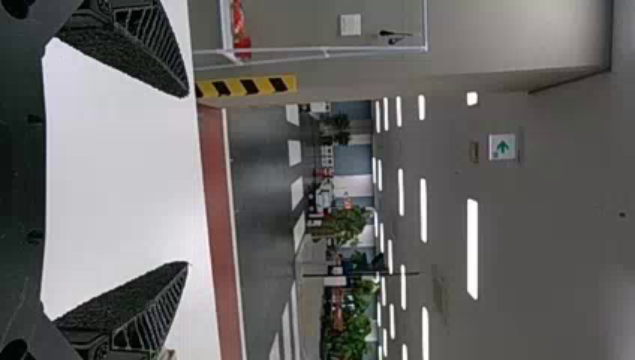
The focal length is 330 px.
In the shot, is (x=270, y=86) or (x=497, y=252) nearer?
(x=270, y=86)

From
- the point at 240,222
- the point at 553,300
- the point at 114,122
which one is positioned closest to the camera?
the point at 114,122

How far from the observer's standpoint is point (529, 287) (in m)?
2.906

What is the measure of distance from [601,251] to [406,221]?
170.64 inches

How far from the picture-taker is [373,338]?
7.348 meters

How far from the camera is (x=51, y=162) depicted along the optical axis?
0.292 metres

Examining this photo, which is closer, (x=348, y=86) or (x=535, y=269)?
(x=348, y=86)

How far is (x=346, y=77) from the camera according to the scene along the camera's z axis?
2.071 m

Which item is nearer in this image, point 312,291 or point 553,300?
point 553,300

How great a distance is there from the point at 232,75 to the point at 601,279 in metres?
2.758

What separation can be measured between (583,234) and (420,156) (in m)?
4.217

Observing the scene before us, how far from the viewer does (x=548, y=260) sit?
103.34 inches

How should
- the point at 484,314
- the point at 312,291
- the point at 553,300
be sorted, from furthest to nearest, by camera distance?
the point at 312,291 → the point at 484,314 → the point at 553,300

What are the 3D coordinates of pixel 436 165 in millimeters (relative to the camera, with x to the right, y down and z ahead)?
(2008, -219, 5476)

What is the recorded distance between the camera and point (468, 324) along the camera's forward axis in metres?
4.400

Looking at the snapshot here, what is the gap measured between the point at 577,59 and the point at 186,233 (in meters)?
2.417

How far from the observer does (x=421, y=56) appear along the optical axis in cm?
201.3

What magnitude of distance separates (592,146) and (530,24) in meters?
0.906

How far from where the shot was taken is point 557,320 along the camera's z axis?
2542 millimetres

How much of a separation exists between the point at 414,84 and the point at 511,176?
1.637 m

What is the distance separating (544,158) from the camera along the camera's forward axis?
261.9cm

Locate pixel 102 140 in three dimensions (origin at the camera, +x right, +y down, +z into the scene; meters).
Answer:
(-0.239, -0.043, 0.357)

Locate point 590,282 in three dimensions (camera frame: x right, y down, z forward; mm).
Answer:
(1869, 712, 2197)
